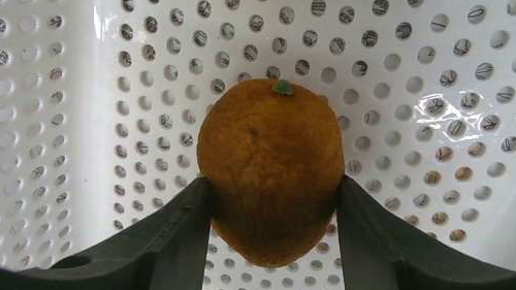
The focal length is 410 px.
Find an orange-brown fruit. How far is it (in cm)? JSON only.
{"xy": [270, 150], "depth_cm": 12.7}
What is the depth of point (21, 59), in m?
0.147
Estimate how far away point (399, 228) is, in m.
0.095
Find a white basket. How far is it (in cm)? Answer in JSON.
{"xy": [458, 67], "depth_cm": 14.7}
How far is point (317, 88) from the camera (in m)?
0.161
